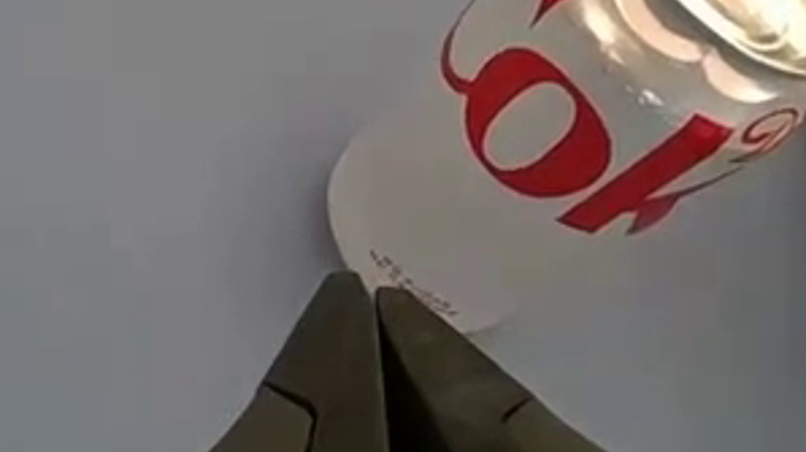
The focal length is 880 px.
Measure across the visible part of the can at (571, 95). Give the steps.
Real span ≈ 6.1 cm
Edge pixels: (470, 2), (685, 199)
Apparent span = √((685 − 470)² + (199 − 2)²) = 292 px
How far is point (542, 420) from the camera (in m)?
0.071
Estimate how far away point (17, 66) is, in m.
0.235
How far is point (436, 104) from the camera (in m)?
0.199
